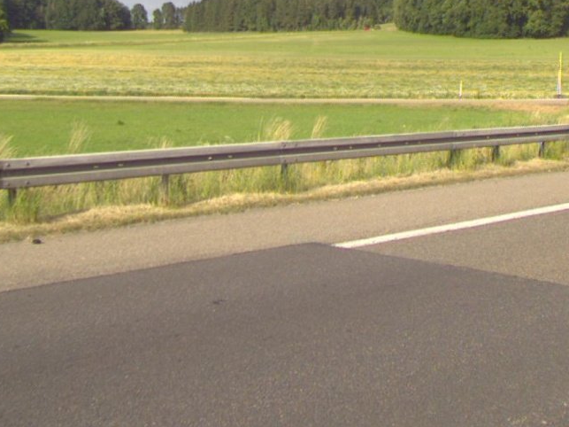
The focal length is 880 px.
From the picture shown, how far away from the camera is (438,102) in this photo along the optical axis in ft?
204

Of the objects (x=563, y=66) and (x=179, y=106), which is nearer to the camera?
(x=179, y=106)

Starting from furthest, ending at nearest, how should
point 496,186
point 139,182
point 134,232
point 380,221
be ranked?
1. point 496,186
2. point 139,182
3. point 380,221
4. point 134,232

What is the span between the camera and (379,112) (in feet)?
187

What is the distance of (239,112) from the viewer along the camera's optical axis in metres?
56.2

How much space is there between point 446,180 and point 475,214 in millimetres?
3258

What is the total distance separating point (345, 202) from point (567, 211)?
2.70 metres

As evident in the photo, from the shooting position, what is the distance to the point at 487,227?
9.43 meters

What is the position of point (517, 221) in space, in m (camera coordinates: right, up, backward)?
(2.55, -0.08, -9.76)

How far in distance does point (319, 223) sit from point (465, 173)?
5.26 meters

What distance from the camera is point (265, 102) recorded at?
63581mm

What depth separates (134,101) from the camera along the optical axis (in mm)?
64982

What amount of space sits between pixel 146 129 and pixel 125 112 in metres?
14.7

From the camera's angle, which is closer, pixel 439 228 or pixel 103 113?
pixel 439 228

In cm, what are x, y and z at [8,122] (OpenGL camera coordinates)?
(-1535, 486, -4838)

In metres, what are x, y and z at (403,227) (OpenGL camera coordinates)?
(1.27, -0.13, -9.56)

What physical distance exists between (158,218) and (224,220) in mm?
755

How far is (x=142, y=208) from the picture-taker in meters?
10.2

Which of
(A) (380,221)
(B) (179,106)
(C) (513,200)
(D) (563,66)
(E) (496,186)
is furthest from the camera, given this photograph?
(D) (563,66)

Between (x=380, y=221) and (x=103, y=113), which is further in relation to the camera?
(x=103, y=113)

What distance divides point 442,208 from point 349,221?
157 cm

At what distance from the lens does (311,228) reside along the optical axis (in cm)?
934

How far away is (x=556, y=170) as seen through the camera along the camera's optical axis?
15.4 m
